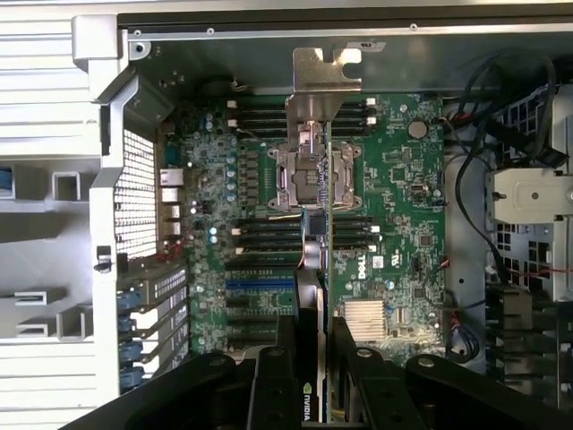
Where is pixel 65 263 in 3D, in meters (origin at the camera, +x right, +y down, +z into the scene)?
(-0.258, 0.053, 0.409)

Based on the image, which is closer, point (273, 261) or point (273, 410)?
point (273, 410)

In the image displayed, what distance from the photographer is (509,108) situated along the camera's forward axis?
1.219 ft

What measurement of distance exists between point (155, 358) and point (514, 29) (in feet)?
1.22

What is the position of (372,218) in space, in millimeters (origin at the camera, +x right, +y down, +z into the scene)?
(93, -1, 384)

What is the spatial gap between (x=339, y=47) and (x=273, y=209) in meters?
0.18

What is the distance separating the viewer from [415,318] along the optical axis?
392mm

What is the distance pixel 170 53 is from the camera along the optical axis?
26.1 centimetres

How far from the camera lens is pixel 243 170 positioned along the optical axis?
0.39 metres

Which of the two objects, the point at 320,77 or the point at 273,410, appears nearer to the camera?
the point at 273,410

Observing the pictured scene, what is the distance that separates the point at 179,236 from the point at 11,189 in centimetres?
18.6

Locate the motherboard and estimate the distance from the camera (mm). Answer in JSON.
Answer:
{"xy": [394, 206], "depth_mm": 388}

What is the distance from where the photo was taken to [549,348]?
31.3 centimetres

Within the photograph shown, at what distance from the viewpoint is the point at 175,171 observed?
1.176 ft

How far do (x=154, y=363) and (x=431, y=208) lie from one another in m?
0.32

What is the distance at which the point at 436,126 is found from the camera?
38.5 cm

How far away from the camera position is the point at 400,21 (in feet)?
0.78

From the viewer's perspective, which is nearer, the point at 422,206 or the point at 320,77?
the point at 320,77
